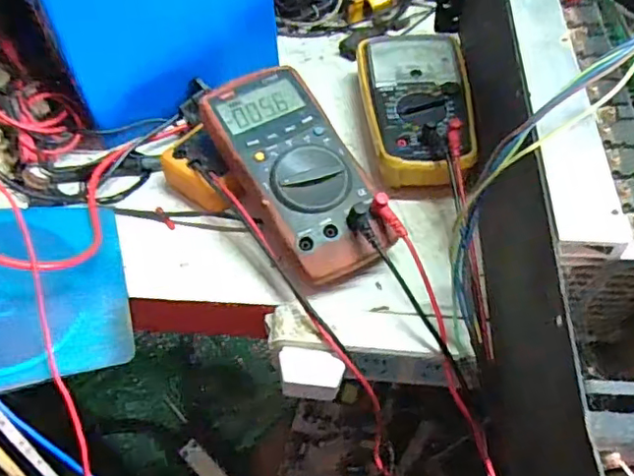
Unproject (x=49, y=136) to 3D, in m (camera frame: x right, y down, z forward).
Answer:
(-0.221, -0.084, 0.479)

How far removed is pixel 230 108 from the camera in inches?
16.89

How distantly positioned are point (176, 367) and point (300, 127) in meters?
0.403

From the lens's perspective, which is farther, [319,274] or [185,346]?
[185,346]

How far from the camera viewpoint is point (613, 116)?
338mm

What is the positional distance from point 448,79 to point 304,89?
129 millimetres

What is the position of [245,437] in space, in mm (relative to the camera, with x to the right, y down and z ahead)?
(-83, 231, 672)

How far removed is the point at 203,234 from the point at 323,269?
0.111 meters

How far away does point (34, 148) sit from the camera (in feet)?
1.538

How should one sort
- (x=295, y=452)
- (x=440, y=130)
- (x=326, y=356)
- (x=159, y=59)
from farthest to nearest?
(x=295, y=452) → (x=159, y=59) → (x=440, y=130) → (x=326, y=356)

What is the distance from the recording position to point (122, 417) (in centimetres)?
68.7

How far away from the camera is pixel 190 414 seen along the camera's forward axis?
0.702 m

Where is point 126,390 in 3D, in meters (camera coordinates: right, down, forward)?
(-0.228, 0.182, 0.692)

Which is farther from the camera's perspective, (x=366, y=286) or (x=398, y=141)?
(x=398, y=141)

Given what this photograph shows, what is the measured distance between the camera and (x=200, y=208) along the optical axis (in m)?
0.457

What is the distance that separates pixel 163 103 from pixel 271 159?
15.9cm

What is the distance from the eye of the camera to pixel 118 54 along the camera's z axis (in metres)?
0.461

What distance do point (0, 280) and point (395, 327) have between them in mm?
271

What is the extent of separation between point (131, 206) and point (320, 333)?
19.2 cm

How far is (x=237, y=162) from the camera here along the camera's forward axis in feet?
1.352

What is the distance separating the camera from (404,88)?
48.0 cm

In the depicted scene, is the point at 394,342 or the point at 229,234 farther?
the point at 229,234

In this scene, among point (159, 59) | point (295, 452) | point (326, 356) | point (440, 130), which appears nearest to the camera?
point (326, 356)
